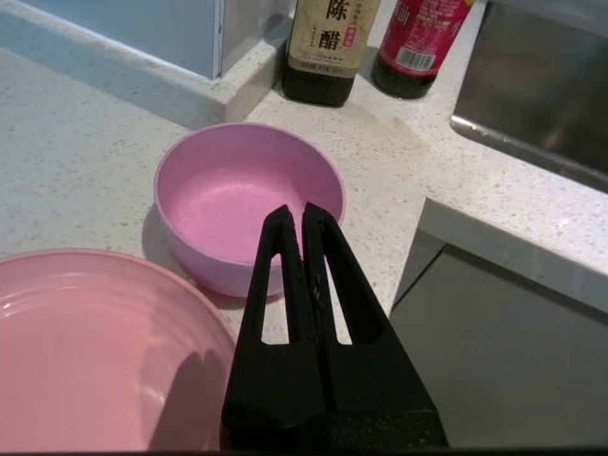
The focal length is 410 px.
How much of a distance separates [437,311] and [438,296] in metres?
0.026

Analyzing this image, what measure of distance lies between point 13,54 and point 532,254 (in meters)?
0.496

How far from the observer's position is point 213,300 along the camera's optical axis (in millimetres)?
251

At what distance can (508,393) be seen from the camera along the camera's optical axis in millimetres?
514

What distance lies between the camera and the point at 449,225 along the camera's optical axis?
0.362 meters

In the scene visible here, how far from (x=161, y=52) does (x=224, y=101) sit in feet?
0.228

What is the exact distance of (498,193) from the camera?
36.8 cm

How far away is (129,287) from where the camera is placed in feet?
0.761

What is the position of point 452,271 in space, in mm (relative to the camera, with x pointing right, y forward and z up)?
(142, 410, -42)

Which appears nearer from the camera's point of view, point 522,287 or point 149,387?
point 149,387

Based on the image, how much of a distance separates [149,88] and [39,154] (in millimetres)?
101

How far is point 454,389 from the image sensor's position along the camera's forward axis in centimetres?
55.5

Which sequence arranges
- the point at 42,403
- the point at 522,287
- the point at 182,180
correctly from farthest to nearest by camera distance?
the point at 522,287 → the point at 182,180 → the point at 42,403

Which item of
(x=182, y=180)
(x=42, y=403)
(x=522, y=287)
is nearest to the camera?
(x=42, y=403)

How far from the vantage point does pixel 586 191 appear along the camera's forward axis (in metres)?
0.389

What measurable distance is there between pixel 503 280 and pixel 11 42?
19.92 inches

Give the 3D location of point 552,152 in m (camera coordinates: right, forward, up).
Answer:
(0.240, 0.421, 0.074)

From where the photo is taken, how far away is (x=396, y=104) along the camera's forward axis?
424 millimetres

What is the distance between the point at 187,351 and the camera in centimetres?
22.1

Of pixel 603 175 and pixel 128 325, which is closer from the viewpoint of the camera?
pixel 128 325

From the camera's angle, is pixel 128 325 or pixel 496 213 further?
pixel 496 213

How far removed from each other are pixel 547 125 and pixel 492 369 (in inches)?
10.88

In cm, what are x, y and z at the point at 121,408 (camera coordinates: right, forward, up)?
(-9.4, 20.2, -9.3)
